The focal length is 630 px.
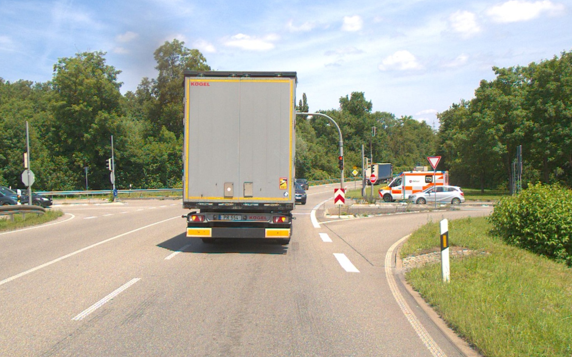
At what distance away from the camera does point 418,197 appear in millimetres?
49721

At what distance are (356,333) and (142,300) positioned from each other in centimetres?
325

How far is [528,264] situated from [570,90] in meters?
51.5

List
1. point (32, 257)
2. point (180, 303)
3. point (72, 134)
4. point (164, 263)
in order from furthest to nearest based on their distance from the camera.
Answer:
point (72, 134)
point (32, 257)
point (164, 263)
point (180, 303)

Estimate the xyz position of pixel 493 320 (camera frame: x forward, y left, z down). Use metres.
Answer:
(6.23, -2.05, 1.35)

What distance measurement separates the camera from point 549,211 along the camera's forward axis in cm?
1469

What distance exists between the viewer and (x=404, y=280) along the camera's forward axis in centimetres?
1090

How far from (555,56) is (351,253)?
52433mm

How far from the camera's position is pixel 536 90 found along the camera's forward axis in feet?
205

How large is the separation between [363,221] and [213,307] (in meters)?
20.0

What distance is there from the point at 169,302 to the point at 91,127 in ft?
205

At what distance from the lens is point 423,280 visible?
957 cm

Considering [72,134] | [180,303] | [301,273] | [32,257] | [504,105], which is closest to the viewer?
[180,303]

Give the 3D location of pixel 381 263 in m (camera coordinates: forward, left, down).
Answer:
(12.99, -1.97, 1.68)

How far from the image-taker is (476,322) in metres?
6.43

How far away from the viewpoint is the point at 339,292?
30.2 feet

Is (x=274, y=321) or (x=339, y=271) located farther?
(x=339, y=271)

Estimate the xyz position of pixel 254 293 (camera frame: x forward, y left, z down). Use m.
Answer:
(9.02, 0.45, 1.59)

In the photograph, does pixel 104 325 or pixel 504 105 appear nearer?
pixel 104 325

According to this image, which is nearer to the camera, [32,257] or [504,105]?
[32,257]

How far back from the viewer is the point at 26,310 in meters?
7.65

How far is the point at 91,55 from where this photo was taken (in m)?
67.9

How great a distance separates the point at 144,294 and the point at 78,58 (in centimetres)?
6740
